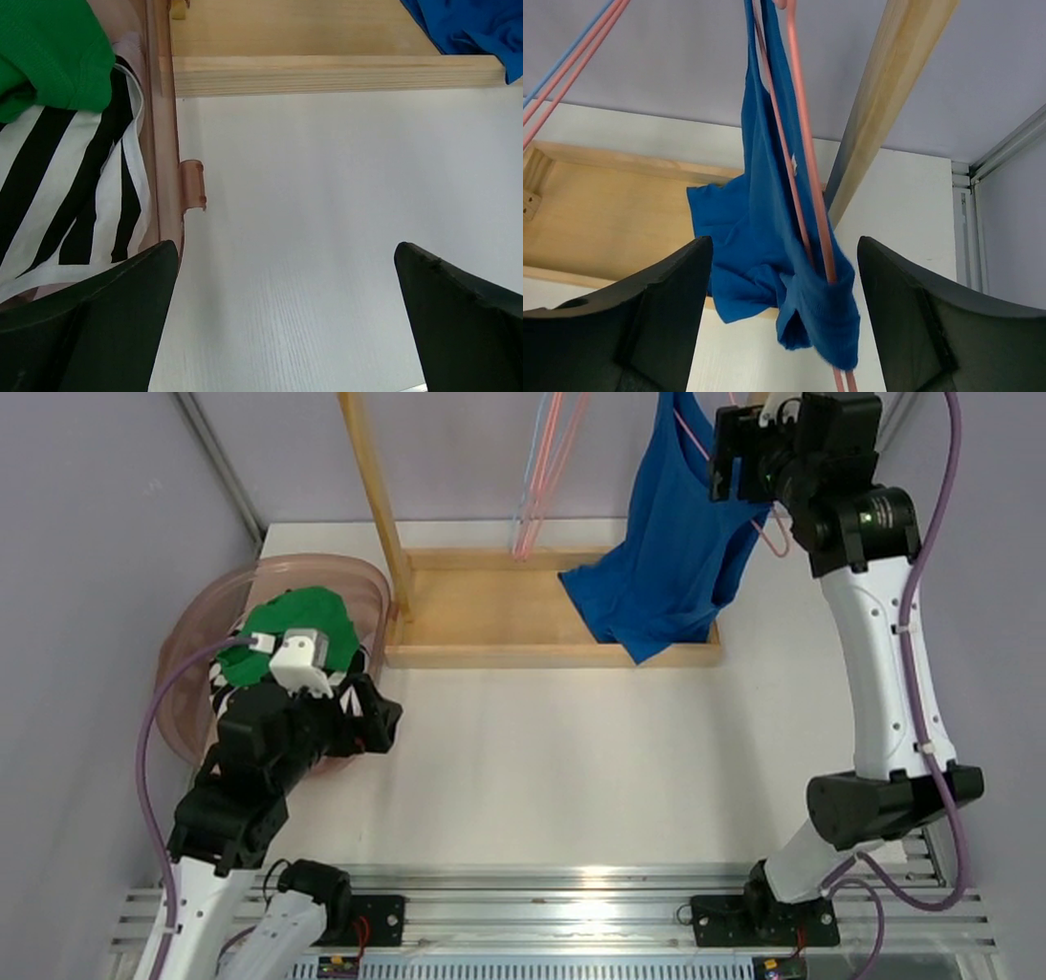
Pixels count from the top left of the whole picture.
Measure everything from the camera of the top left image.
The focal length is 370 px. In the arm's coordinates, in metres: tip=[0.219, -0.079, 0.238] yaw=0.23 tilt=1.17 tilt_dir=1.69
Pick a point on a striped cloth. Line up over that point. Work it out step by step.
Striped cloth: pixel (52, 200)
Where the gripper would land: (233, 288)
Error right in the image ≈ -0.142 m
Error up in the image ≈ 0.053 m
Image right, in the arm's axes = (cos(yaw), sin(yaw)) = (cos(0.23), sin(0.23)) = (0.974, 0.228)
Image up, in the arm's axes = (-sin(yaw), cos(yaw)) = (-0.228, 0.974)
Move = error right × image right + error up × image up = -0.142 × (0.974, 0.228) + 0.053 × (-0.228, 0.974) = (-0.150, 0.019) m
Goal = tip + move = (0.219, -0.079) + (-0.150, 0.019) = (0.069, -0.060) m
Length of the move = √((-0.150)² + 0.019²) = 0.151 m
Lined up to begin with (within 0.02 m)? 0.151 ≥ 0.02, so no
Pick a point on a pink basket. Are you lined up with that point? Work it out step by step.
Pink basket: pixel (164, 114)
Where the gripper would land: (233, 288)
Error right in the image ≈ -0.071 m
Error up in the image ≈ 0.126 m
Image right, in the arm's axes = (cos(yaw), sin(yaw)) = (cos(0.23), sin(0.23)) = (0.974, 0.228)
Image up, in the arm's axes = (-sin(yaw), cos(yaw)) = (-0.228, 0.974)
Move = error right × image right + error up × image up = -0.071 × (0.974, 0.228) + 0.126 × (-0.228, 0.974) = (-0.098, 0.107) m
Goal = tip + move = (0.219, -0.079) + (-0.098, 0.107) = (0.121, 0.028) m
Length of the move = √((-0.098)² + 0.107²) = 0.145 m
Lined up (within 0.02 m)? 0.145 ≥ 0.02, so no
